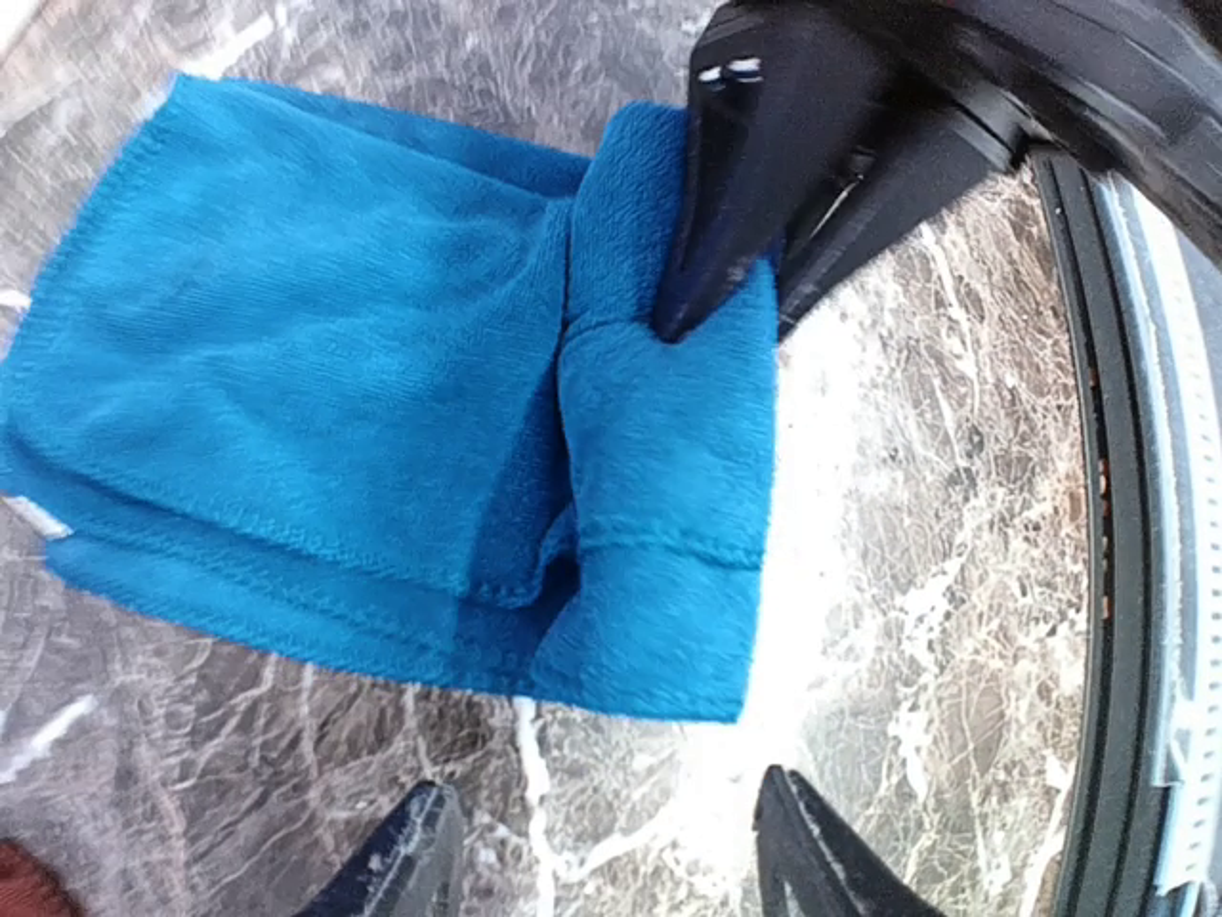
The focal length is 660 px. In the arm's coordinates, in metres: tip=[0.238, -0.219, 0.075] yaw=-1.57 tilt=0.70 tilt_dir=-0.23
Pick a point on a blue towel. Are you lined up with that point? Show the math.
Blue towel: pixel (350, 411)
Spot straight below the gripper: (559, 741)
Offset right in the image ≈ -0.053 m
Offset up in the image ≈ 0.081 m
Image right, in the arm's axes = (cos(yaw), sin(yaw)) = (cos(-1.57), sin(-1.57)) = (0.001, -1.000)
Image up, in the arm's axes = (-sin(yaw), cos(yaw)) = (1.000, 0.001)
Move = offset right · image right + offset up · image up = -0.053 · (0.001, -1.000) + 0.081 · (1.000, 0.001) = (0.081, 0.053) m
New position = tip + move = (0.238, -0.219) + (0.081, 0.053) = (0.319, -0.166) m
Distance to move = √(0.081² + 0.053²) = 0.097 m
Lined up (within 0.02 m)? 0.097 ≥ 0.02, so no
